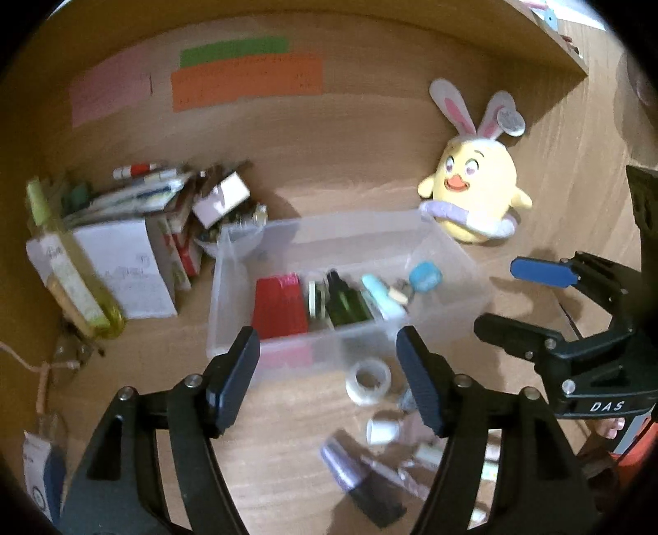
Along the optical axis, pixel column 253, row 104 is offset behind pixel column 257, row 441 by 4.3 inches.
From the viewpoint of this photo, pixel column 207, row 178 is 10.4 inches away.
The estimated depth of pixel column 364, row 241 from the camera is 12.9 inches.
